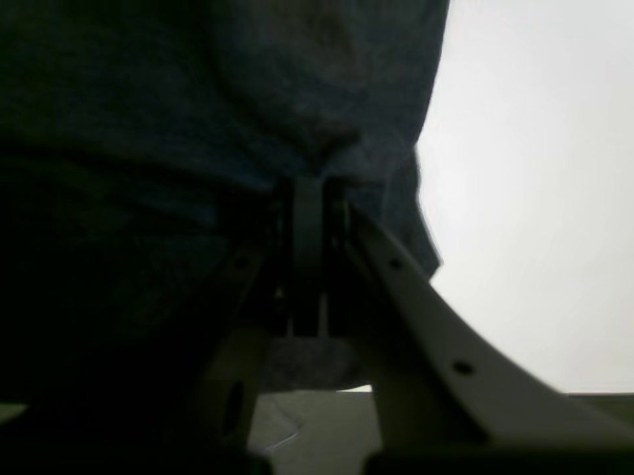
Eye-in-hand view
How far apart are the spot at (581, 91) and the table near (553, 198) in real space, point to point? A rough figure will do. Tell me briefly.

Roughly 48 millimetres.

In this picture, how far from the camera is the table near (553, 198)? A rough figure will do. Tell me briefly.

The camera is 173 millimetres from the table near (553, 198).

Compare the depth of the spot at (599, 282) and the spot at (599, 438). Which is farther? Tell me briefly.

The spot at (599, 282) sits farther back.

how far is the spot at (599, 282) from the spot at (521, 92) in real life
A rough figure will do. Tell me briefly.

The distance is about 115 millimetres.

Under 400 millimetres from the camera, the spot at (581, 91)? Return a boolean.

true

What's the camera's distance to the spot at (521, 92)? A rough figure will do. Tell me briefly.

The camera is 153 millimetres from the spot at (521, 92).

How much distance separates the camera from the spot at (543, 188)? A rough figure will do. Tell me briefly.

Roughly 170 millimetres.

